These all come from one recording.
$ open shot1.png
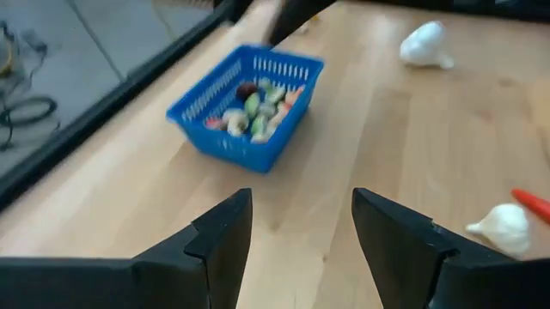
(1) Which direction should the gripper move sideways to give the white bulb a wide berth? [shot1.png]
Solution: left
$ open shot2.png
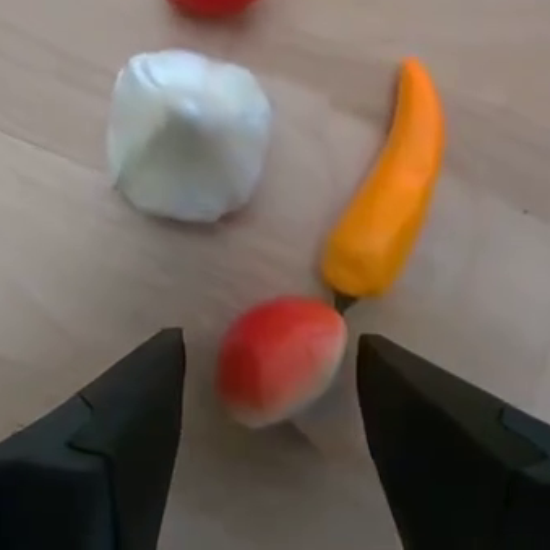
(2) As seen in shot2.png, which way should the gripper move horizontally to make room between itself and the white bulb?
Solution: right
